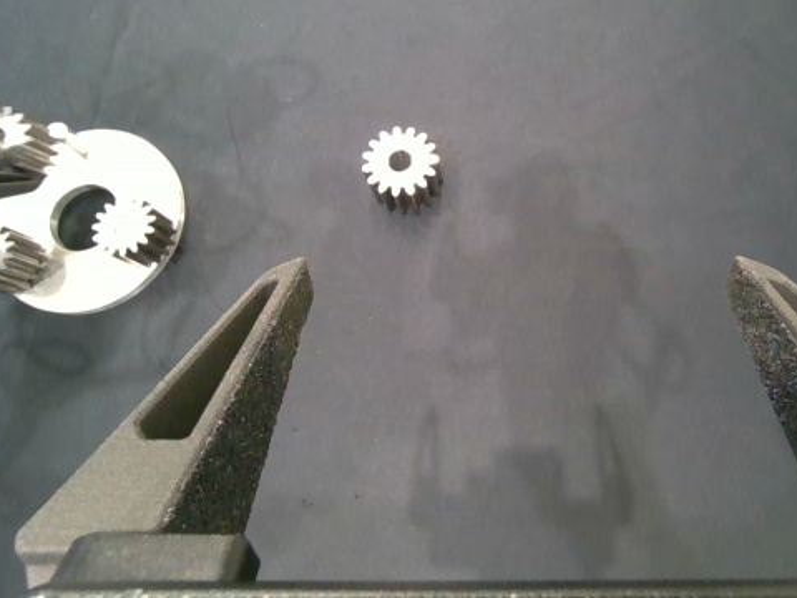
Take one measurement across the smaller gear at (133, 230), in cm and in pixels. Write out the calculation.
Actual span ≈ 3.8 cm
Opposite edges: (115, 256), (150, 208)
Span in pixels = √((150 - 115)² + (256 - 208)²) = 59 px
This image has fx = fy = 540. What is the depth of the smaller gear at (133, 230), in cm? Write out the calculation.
Distance from the camera = focal length · actual span / span in pixels = 540 · 3.8 / 59 = 34.8 cm
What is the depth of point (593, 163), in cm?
38.1
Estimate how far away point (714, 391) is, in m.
0.340
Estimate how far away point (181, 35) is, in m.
0.427
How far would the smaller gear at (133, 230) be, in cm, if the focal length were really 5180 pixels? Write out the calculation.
Distance from the camera = focal length · actual span / span in pixels = 5180 · 3.8 / 59 = 333.6 cm
